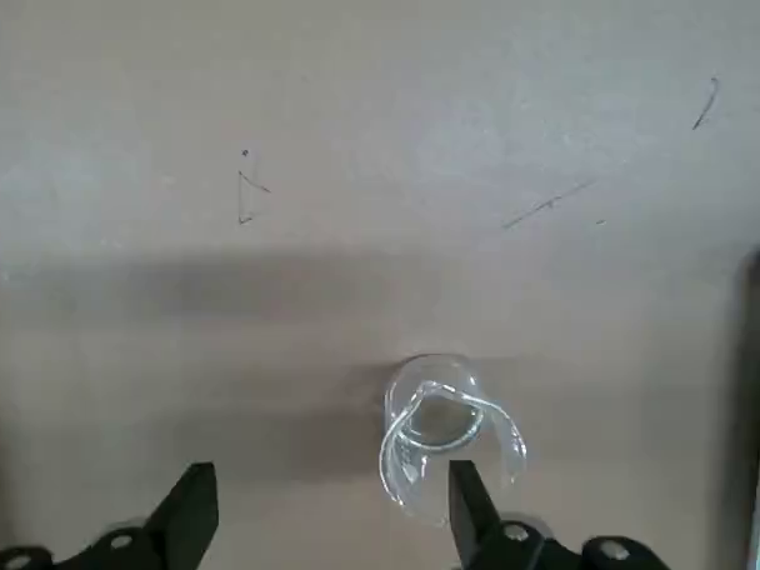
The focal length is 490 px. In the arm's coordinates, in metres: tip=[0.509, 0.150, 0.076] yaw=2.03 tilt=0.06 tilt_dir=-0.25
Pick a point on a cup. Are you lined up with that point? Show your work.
Cup: pixel (444, 436)
Spot straight below the gripper: (351, 394)
Offset right in the image ~ 0.044 m
Offset up in the image ~ -0.022 m
Image right, in the arm's axes = (cos(yaw), sin(yaw)) = (cos(2.03), sin(2.03)) = (-0.443, 0.896)
Image up, in the arm's axes = (-sin(yaw), cos(yaw)) = (-0.896, -0.443)
Move = offset right * image right + offset up * image up = 0.044 * (-0.443, 0.896) + (-0.022) * (-0.896, -0.443) = (0.000, 0.049) m
Target = tip + move = (0.509, 0.150) + (0.000, 0.049) = (0.509, 0.199) m
Length of the move = sqrt(0.000**2 + 0.049**2) = 0.049 m
Lined up (within 0.02 m)? 0.049 >= 0.02, so no
